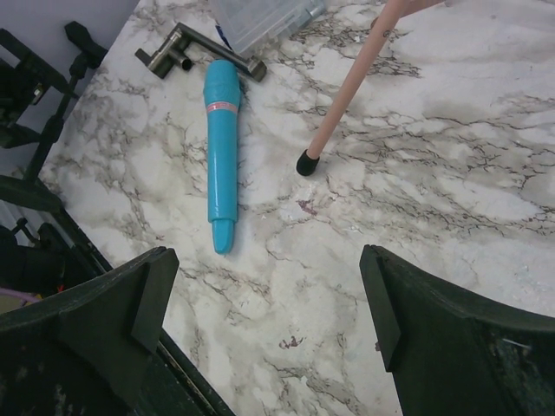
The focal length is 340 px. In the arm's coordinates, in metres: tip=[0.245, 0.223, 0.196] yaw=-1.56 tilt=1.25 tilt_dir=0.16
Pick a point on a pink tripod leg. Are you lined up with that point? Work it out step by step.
Pink tripod leg: pixel (355, 77)
Where the gripper would land if lowered straight down: (365, 294)
Offset right in the picture ≈ 0.031 m (measured parallel to the ground, though from here the point appears left of the landing spot)
Offset up in the picture ≈ 0.155 m
Picture right, in the arm's axes = (cos(yaw), sin(yaw)) = (cos(-1.56), sin(-1.56)) = (0.011, -1.000)
Picture up, in the arm's axes = (-sin(yaw), cos(yaw)) = (1.000, 0.011)
Move = offset right · picture right + offset up · picture up = 0.031 · (0.011, -1.000) + 0.155 · (1.000, 0.011) = (0.155, -0.029) m
Target = tip + move = (0.245, 0.223) + (0.155, -0.029) = (0.400, 0.194) m
Length of the move = √(0.155² + (-0.029)²) = 0.158 m
Lined up (within 0.02 m)? 0.158 ≥ 0.02, so no
